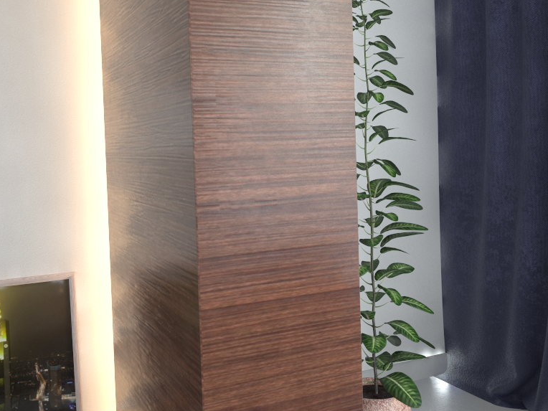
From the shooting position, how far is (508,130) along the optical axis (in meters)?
2.73

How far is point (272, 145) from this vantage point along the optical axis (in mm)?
1578

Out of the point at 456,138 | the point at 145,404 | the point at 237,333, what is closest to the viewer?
the point at 237,333

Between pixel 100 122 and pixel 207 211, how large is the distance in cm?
119

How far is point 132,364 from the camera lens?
221 centimetres

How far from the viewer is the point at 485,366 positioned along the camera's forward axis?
3002 mm

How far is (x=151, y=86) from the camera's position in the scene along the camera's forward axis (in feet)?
5.84

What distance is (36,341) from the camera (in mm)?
2458

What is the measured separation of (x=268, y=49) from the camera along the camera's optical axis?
1.55m

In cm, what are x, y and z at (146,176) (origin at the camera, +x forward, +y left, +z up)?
(189, 38, 9)

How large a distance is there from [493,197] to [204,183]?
67.9 inches

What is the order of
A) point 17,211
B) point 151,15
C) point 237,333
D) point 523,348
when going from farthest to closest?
point 523,348
point 17,211
point 151,15
point 237,333

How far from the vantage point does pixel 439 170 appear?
10.3ft

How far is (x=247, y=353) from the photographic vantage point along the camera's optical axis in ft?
5.22

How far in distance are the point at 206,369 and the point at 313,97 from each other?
2.37 ft

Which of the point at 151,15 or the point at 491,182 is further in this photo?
the point at 491,182

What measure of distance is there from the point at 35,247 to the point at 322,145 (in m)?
1.36

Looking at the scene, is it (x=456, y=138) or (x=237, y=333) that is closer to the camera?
(x=237, y=333)

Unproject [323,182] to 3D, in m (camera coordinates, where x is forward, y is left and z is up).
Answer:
(1.65, -0.13, 0.06)

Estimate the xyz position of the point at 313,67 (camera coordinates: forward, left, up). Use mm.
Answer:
(1613, -103, 355)

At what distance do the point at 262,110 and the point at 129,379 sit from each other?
1.20m

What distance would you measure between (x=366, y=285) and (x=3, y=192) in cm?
164

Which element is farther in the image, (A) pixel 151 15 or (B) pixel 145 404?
(B) pixel 145 404
